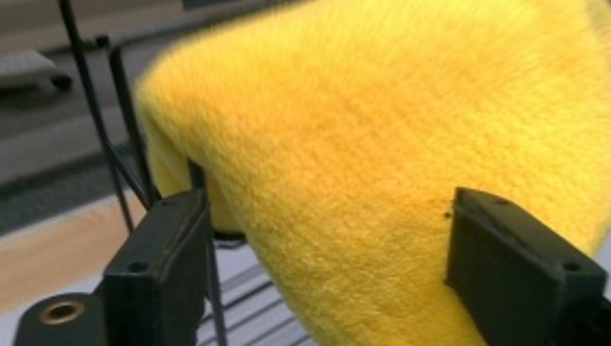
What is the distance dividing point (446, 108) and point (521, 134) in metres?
0.022

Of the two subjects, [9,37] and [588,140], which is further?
[9,37]

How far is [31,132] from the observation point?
145.4cm

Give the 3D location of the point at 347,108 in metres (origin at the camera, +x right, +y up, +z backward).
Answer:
(0.011, 0.018, -0.132)

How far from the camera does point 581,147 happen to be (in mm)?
133

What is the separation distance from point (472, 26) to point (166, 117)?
3.53 inches

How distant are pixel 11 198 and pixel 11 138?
0.904ft

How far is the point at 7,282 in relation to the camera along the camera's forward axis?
0.384m

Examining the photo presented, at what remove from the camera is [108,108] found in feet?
5.160

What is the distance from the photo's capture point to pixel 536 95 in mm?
136

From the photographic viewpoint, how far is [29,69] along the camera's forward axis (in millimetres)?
1536

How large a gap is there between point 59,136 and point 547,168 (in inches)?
61.99

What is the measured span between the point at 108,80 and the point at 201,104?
1.750 m

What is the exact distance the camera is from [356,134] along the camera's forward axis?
0.429ft

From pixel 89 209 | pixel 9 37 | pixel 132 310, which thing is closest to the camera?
pixel 132 310

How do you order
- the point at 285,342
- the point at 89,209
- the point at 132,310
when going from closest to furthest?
the point at 132,310 → the point at 285,342 → the point at 89,209

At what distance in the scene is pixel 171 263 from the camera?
0.074 m

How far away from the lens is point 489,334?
86 millimetres

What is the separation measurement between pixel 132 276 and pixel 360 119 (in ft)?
0.267

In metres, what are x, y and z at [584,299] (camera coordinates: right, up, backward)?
(0.040, -0.019, -0.069)

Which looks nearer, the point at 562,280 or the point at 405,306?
the point at 562,280

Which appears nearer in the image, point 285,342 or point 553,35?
point 553,35

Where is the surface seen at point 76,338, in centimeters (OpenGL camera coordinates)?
(-3.1, -2.2, -5.9)
